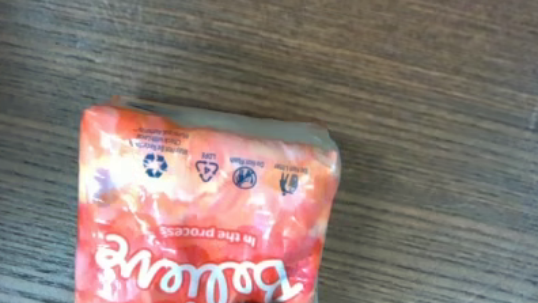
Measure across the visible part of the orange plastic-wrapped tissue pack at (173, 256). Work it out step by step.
True size ≈ 5.3 cm
Edges: (76, 253), (320, 262)
Apparent size = √((320 − 76)² + (262 − 253)²) = 244 px
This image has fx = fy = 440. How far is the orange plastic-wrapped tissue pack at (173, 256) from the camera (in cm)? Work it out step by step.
Distance = focal length × true size ÷ apparent size = 440 × 5.3 ÷ 244 = 9.6 cm
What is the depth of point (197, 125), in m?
0.094
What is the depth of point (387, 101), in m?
0.105
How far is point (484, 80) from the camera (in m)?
0.102
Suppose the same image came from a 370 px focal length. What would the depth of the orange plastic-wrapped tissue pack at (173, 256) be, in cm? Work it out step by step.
Distance = focal length × true size ÷ apparent size = 370 × 5.3 ÷ 244 = 8.0 cm
